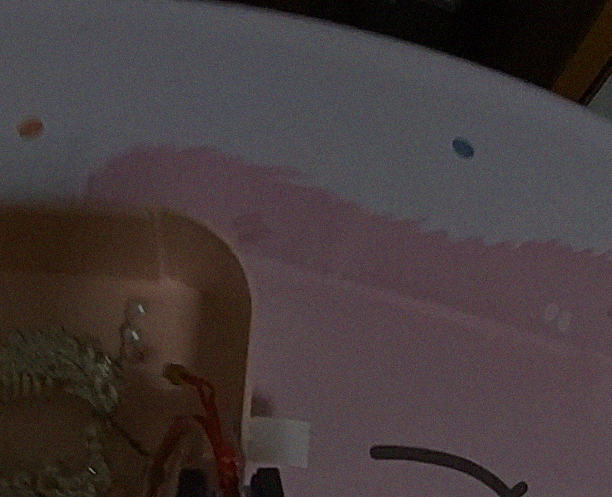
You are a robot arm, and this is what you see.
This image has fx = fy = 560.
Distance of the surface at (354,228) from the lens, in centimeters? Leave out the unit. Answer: 23.8
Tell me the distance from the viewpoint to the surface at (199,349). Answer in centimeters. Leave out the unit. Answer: 19.2
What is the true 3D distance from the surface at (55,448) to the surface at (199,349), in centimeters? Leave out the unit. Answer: 6.2
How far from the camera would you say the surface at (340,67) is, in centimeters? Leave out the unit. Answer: 28.9
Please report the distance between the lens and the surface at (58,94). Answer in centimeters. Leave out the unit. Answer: 24.6
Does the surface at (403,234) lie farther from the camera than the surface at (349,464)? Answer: yes
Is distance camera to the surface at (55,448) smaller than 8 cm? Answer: no
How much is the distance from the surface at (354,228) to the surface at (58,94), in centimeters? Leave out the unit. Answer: 15.7
